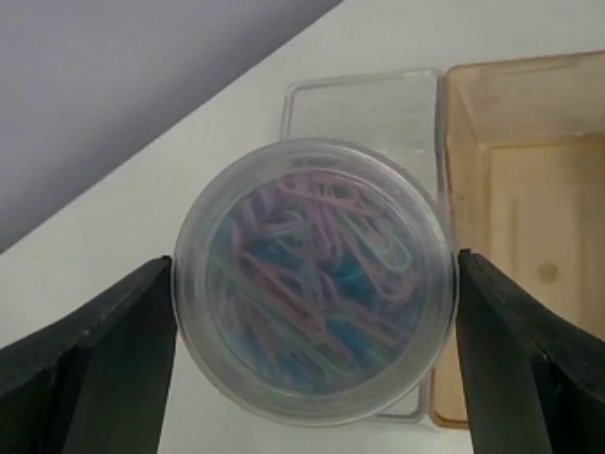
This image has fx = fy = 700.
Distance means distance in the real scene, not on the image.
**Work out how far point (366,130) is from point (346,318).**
The distance of point (366,130) from point (346,318) is about 20.8cm.

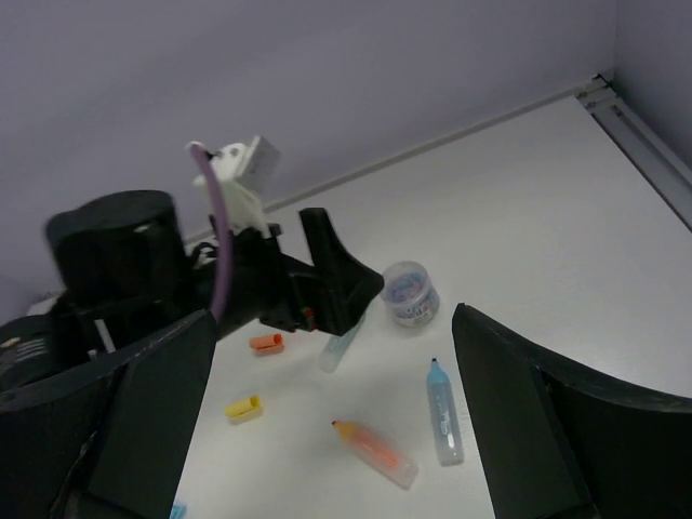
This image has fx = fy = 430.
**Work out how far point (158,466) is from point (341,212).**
The distance of point (158,466) from point (341,212) is about 58.3cm.

